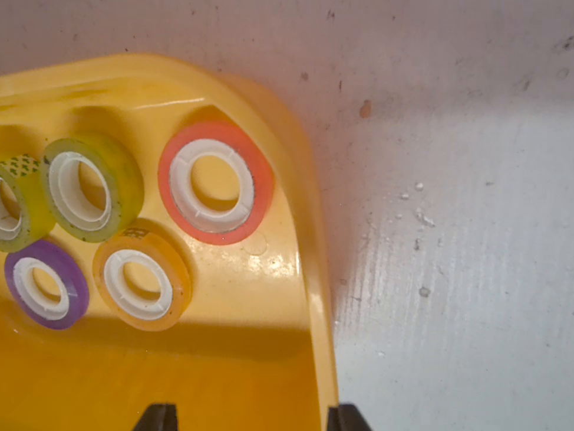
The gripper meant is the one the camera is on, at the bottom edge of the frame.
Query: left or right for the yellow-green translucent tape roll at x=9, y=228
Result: left
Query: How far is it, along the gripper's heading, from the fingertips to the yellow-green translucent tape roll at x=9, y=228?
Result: 117 millimeters
